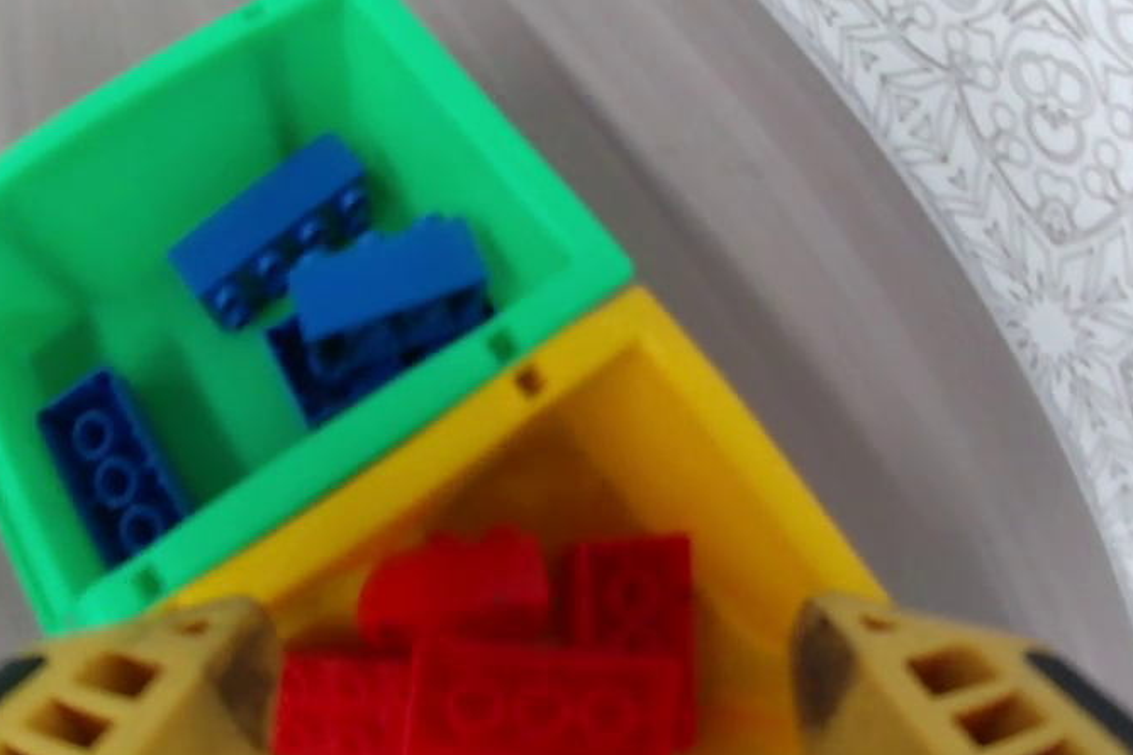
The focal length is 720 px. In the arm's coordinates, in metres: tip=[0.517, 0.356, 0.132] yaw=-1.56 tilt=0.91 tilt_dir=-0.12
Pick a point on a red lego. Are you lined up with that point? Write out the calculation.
Red lego: pixel (526, 706)
Going straight down, the gripper lands at: (499, 623)
Offset right in the image ≈ 0.006 m
Offset up in the image ≈ -0.021 m
Image right, in the arm's axes = (cos(yaw), sin(yaw)) = (cos(-1.56), sin(-1.56)) = (0.011, -1.000)
Image up, in the arm's axes = (-sin(yaw), cos(yaw)) = (1.000, 0.011)
Move = offset right × image right + offset up × image up = 0.006 × (0.011, -1.000) + (-0.021) × (1.000, 0.011) = (-0.021, -0.006) m
Goal = tip + move = (0.517, 0.356) + (-0.021, -0.006) = (0.496, 0.350) m
Distance to move = √((-0.021)² + (-0.006)²) = 0.022 m
Lined up (within 0.02 m)? 0.022 ≥ 0.02, so no
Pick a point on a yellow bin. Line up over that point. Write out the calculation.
Yellow bin: pixel (616, 433)
Going straight down, the gripper lands at: (499, 623)
Offset right in the image ≈ 0.031 m
Offset up in the image ≈ 0.051 m
Image right, in the arm's axes = (cos(yaw), sin(yaw)) = (cos(-1.56), sin(-1.56)) = (0.011, -1.000)
Image up, in the arm's axes = (-sin(yaw), cos(yaw)) = (1.000, 0.011)
Move = offset right × image right + offset up × image up = 0.031 × (0.011, -1.000) + 0.051 × (1.000, 0.011) = (0.051, -0.030) m
Goal = tip + move = (0.517, 0.356) + (0.051, -0.030) = (0.568, 0.326) m
Distance to move = √(0.051² + (-0.030)²) = 0.059 m
Already lined up (within 0.02 m)? 0.059 ≥ 0.02, so no
